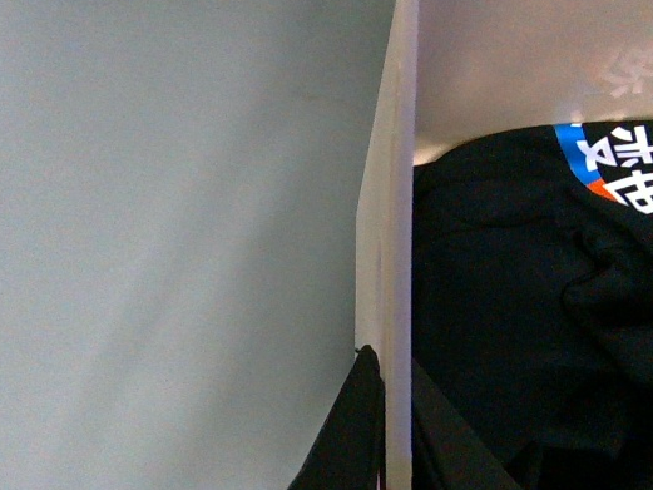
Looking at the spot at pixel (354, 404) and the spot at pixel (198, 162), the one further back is the spot at pixel (198, 162).
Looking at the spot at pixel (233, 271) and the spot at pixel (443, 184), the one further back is the spot at pixel (233, 271).
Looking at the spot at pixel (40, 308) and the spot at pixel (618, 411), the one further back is the spot at pixel (40, 308).
